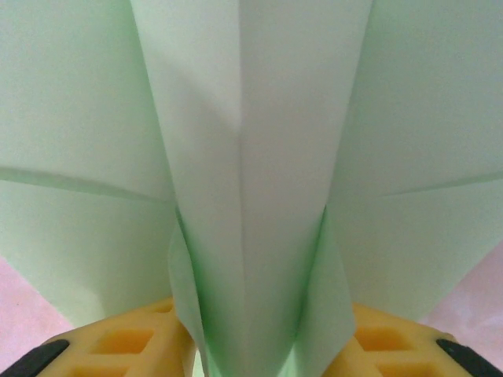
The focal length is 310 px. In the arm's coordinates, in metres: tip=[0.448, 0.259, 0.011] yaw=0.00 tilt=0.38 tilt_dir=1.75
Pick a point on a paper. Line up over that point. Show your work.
Paper: pixel (285, 93)
Spot straight below the gripper: (253, 308)
Error right in the image ~ 0.007 m
Error up in the image ~ 0.056 m
Image right, in the arm's axes = (cos(yaw), sin(yaw)) = (cos(0.00), sin(0.00)) = (1.000, 0.000)
Image up, in the arm's axes = (-sin(yaw), cos(yaw)) = (0.000, 1.000)
Move = error right * image right + error up * image up = 0.007 * (1.000, 0.000) + 0.056 * (0.000, 1.000) = (0.007, 0.056) m
Target = tip + move = (0.448, 0.259) + (0.007, 0.056) = (0.455, 0.315) m
Distance to move = sqrt(0.007**2 + 0.056**2) = 0.056 m
Already lined up (within 0.02 m)? 0.056 >= 0.02, so no
